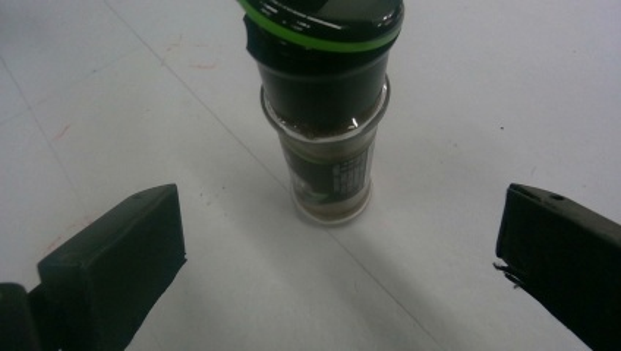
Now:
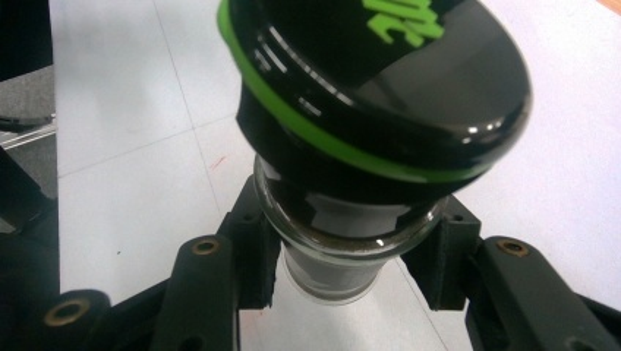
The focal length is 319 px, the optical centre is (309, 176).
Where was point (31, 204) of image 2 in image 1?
out of view
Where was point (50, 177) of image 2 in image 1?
out of view
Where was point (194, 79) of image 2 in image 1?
[25, 62]
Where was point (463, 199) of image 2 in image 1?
hidden
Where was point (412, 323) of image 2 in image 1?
[286, 216]
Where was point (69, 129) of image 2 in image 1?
out of view
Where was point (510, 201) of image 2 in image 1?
hidden
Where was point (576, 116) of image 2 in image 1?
out of view
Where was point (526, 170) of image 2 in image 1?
hidden
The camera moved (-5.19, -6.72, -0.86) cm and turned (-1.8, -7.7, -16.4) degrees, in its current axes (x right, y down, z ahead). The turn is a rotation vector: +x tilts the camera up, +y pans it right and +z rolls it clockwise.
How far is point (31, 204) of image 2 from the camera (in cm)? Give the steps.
In image 1: out of view, so can't triangulate
Depth by eye ≈ 36.0 cm
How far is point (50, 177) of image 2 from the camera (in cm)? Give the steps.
In image 1: out of view, so can't triangulate
Depth by eye ≈ 102.9 cm
